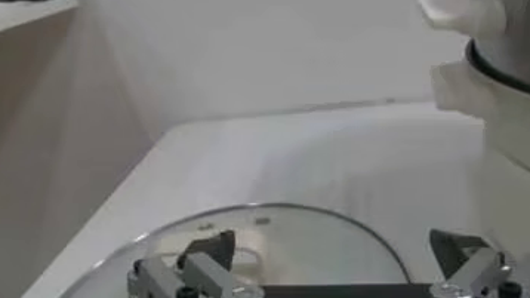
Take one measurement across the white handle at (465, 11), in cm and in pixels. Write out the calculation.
True size: about 5.1 cm
Edges: (422, 11), (504, 11)
Size in the image = 504 - 422 = 82 px
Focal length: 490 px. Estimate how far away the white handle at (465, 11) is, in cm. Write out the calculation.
Distance = focal length * true size / size in the image = 490 * 5.1 / 82 = 30.5 cm
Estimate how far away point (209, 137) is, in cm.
67.6
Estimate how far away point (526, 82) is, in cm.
29.4
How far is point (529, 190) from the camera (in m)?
0.32
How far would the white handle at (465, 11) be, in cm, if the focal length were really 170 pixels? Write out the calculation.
Distance = focal length * true size / size in the image = 170 * 5.1 / 82 = 10.6 cm
